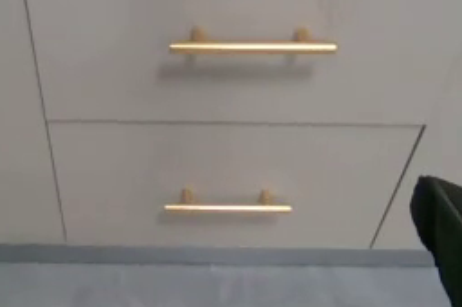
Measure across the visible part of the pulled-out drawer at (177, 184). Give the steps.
Real span ≈ 41.4 cm
Opposite edges: (57, 183), (393, 188)
Span in the image = √((393 - 57)² + (188 - 183)²) = 336 px
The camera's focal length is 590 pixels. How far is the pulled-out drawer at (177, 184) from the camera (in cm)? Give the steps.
Depth = focal length × real span / span in the image = 590 × 41.4 / 336 = 72.7 cm
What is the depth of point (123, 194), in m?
0.734
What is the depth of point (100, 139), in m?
0.663
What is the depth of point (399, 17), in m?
0.549
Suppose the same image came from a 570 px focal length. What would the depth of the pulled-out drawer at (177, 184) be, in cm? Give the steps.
Depth = focal length × real span / span in the image = 570 × 41.4 / 336 = 70.2 cm
